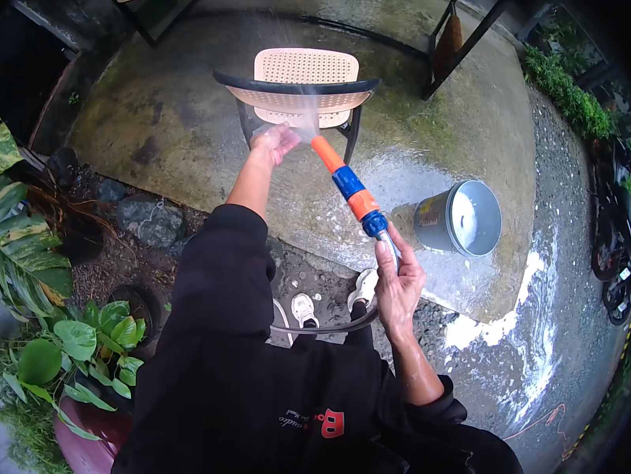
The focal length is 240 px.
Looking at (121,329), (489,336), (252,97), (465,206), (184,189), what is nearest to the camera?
(252,97)

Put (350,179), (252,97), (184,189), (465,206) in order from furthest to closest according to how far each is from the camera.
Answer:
(184,189)
(465,206)
(252,97)
(350,179)

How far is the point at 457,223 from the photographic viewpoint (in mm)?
1019

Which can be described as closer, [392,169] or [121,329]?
[121,329]

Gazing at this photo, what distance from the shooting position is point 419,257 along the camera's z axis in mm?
1202

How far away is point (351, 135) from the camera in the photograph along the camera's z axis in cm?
73.9

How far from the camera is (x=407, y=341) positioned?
0.269 metres

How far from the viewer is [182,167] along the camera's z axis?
1.134m

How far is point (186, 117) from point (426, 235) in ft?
4.775

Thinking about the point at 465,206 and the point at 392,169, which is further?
the point at 392,169

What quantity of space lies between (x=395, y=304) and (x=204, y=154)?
1220 millimetres

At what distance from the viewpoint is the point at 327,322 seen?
1.225 m

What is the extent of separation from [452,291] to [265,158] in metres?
1.290

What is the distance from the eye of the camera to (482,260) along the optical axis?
4.000ft

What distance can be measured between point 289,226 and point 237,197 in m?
0.853

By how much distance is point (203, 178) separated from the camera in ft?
3.748

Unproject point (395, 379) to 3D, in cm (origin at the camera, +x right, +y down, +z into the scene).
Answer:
(11.5, 19.2, 27.8)

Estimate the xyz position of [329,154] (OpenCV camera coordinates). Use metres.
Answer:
(0.022, -0.116, 0.331)

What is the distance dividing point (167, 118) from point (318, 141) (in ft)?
4.373

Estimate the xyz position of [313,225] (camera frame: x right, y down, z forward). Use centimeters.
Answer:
(-1.2, -5.6, 115.8)

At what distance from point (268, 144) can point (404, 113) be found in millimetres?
1179

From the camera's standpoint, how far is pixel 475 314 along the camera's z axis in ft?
4.013
